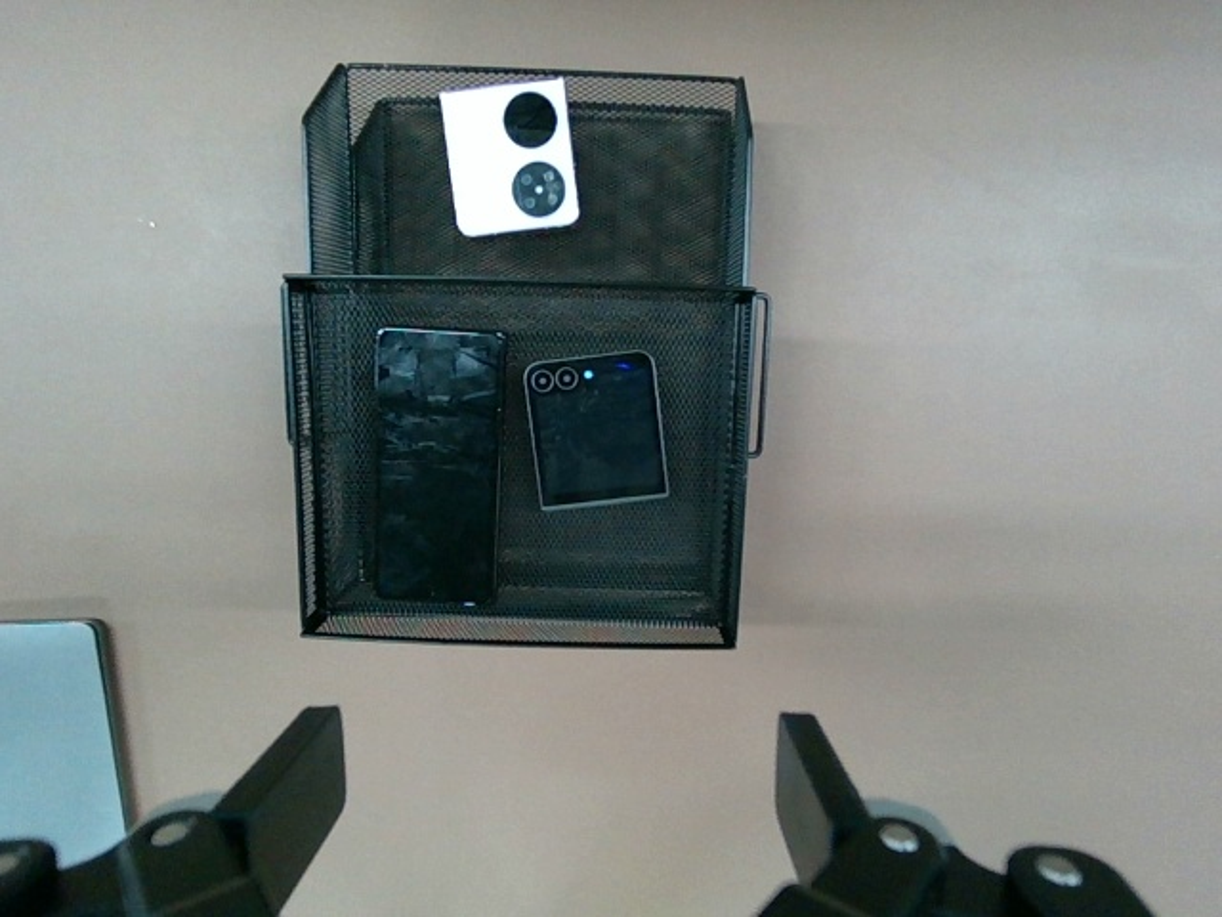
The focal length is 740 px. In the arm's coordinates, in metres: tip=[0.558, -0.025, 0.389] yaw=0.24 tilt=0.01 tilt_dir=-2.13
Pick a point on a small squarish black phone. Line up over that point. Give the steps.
Small squarish black phone: pixel (594, 426)
Where the gripper would land: (601, 475)
Error right in the image ≈ 0.000 m
Error up in the image ≈ 0.047 m
Image right, in the arm's axes = (cos(yaw), sin(yaw)) = (cos(0.24), sin(0.24)) = (0.971, 0.238)
Image up, in the arm's axes = (-sin(yaw), cos(yaw)) = (-0.238, 0.971)
Move = error right * image right + error up * image up = 0.000 * (0.971, 0.238) + 0.047 * (-0.238, 0.971) = (-0.011, 0.046) m
Goal = tip + move = (0.558, -0.025) + (-0.011, 0.046) = (0.547, 0.021) m
Length of the move = sqrt((-0.011)^2 + 0.046^2) = 0.047 m
Already lined up (within 0.02 m)? 0.047 >= 0.02, so no
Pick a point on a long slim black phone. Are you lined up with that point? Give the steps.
Long slim black phone: pixel (442, 467)
Where the gripper would land: (601, 475)
Error right in the image ≈ -0.085 m
Error up in the image ≈ 0.026 m
Image right, in the arm's axes = (cos(yaw), sin(yaw)) = (cos(0.24), sin(0.24)) = (0.971, 0.238)
Image up, in the arm's axes = (-sin(yaw), cos(yaw)) = (-0.238, 0.971)
Move = error right * image right + error up * image up = -0.085 * (0.971, 0.238) + 0.026 * (-0.238, 0.971) = (-0.089, 0.005) m
Goal = tip + move = (0.558, -0.025) + (-0.089, 0.005) = (0.469, -0.020) m
Length of the move = sqrt((-0.089)^2 + 0.005^2) = 0.089 m
Lined up (within 0.02 m)? 0.089 >= 0.02, so no
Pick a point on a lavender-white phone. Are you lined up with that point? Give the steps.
Lavender-white phone: pixel (508, 159)
Where the gripper would land: (601, 475)
Error right in the image ≈ -0.050 m
Error up in the image ≈ 0.203 m
Image right, in the arm's axes = (cos(yaw), sin(yaw)) = (cos(0.24), sin(0.24)) = (0.971, 0.238)
Image up, in the arm's axes = (-sin(yaw), cos(yaw)) = (-0.238, 0.971)
Move = error right * image right + error up * image up = -0.050 * (0.971, 0.238) + 0.203 * (-0.238, 0.971) = (-0.097, 0.185) m
Goal = tip + move = (0.558, -0.025) + (-0.097, 0.185) = (0.461, 0.160) m
Length of the move = sqrt((-0.097)^2 + 0.185^2) = 0.209 m
Lined up (within 0.02 m)? 0.209 >= 0.02, so no
